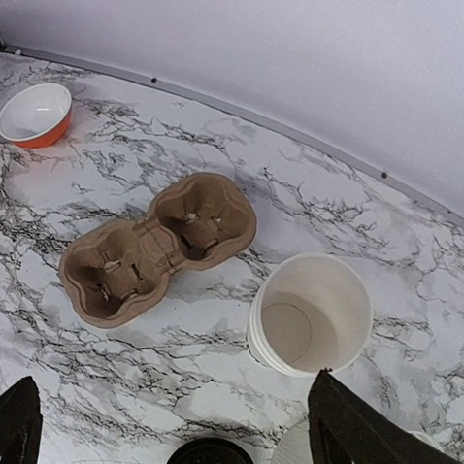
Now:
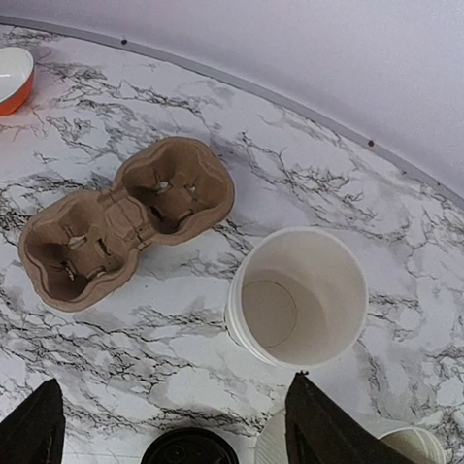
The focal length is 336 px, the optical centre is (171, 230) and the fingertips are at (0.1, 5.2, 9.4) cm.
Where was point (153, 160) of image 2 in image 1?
[183, 193]
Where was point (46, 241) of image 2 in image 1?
[84, 264]
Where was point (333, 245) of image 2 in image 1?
[342, 269]
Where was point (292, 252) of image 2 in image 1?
[307, 277]
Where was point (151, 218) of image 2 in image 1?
[181, 246]
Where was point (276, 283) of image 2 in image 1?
[293, 306]
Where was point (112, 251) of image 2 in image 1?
[144, 276]
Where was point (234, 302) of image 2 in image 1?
[255, 321]
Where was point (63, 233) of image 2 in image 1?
[100, 258]
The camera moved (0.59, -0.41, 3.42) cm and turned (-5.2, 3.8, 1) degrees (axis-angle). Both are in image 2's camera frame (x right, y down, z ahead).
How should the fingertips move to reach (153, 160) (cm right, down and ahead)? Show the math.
In image 1: (183, 193)
Lens distortion: small
With the camera's turn undone = (183, 193) rotated by (5.2, -3.8, -1) degrees = (160, 162)
Parallax in x = 160 - 153 = 7 px, too small to triangulate
Depth by eye ~ 33.3 cm
Right of the camera = (x - centre x) * depth / focal length = (153 - 171) * 33.3 / 336 = -1.8 cm
Down from the camera = (y - centre y) * depth / focal length = (160 - 230) * 33.3 / 336 = -6.9 cm
Offset = (right, down, depth) - fingertips = (-1.8, -6.9, 33.3) - (0.1, 5.2, 9.4) = (-1.9, -12.1, 23.9) cm
Would the fingertips close on that exact spot? no
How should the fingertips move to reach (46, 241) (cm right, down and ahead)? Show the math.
In image 1: (84, 264)
Lens distortion: too large to triangulate
Depth by eye ~ 32.3 cm
Right of the camera ~ -12.7 cm
Down from the camera ~ 1.1 cm
Offset = (right, down, depth) - fingertips = (-12.7, 1.1, 32.3) - (0.1, 5.2, 9.4) = (-12.8, -4.1, 22.9) cm
Would the fingertips close on that exact spot? no
